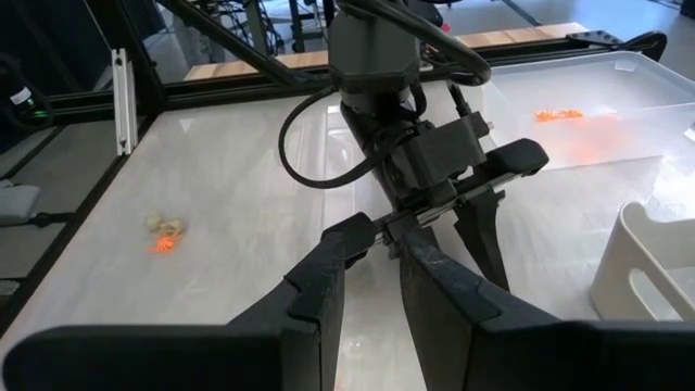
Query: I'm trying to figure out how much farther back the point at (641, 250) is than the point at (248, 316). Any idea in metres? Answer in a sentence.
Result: The point at (641, 250) is farther from the camera than the point at (248, 316) by 0.138 metres.
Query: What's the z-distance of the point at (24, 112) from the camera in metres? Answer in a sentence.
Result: The photo places the point at (24, 112) at a depth of 0.576 metres.
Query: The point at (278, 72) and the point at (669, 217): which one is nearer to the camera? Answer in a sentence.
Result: Between the point at (278, 72) and the point at (669, 217), the one closer to the camera is the point at (669, 217).
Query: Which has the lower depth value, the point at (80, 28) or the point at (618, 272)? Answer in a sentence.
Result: Looking at the point at (80, 28) and the point at (618, 272), what sits nearer the lens is the point at (618, 272).
